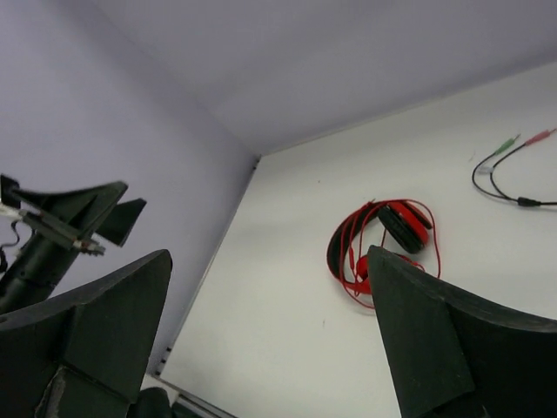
For this image, determine the depth of pixel (x=289, y=360). Use mm. Just the number.
Answer:
600
Find the depth of pixel (x=19, y=273). Use mm. Just the number.
Answer:
401
In this picture, how far from the camera is pixel (x=536, y=162)? Use mm. Just the number.
Answer:
513
